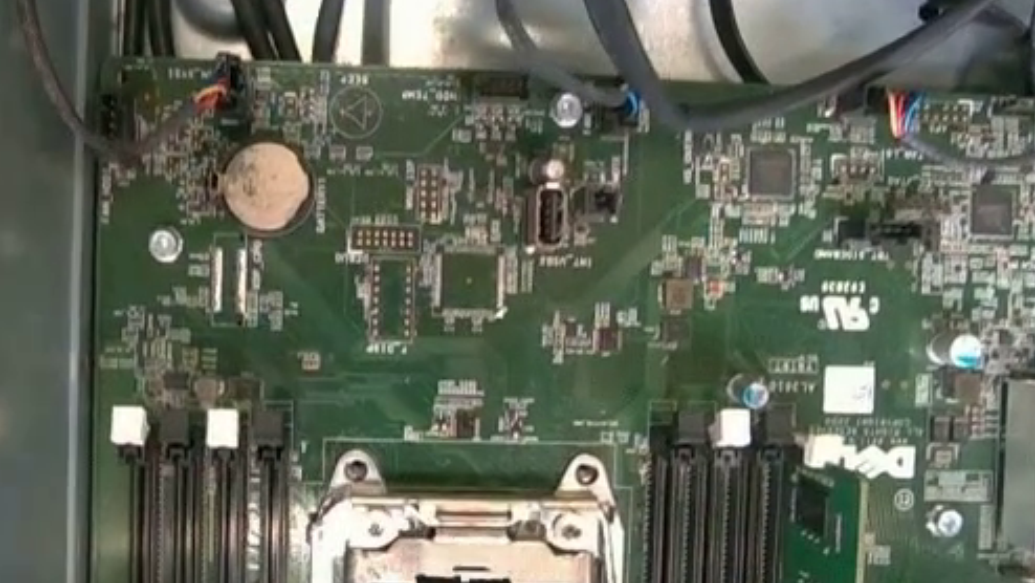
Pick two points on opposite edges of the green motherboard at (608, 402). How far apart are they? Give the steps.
True span ≈ 22.8 cm
Edge pixels: (96, 400), (1003, 405)
Apparent span = sqrt((1003 - 96)^2 + (405 - 400)^2) = 907 px
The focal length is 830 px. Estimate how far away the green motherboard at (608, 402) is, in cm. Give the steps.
Depth = focal length * true span / apparent span = 830 * 22.8 / 907 = 20.9 cm
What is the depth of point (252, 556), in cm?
19.9
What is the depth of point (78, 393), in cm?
19.2
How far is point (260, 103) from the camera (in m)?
0.199
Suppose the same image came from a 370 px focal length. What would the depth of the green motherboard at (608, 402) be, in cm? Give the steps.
Depth = focal length * true span / apparent span = 370 * 22.8 / 907 = 9.3 cm
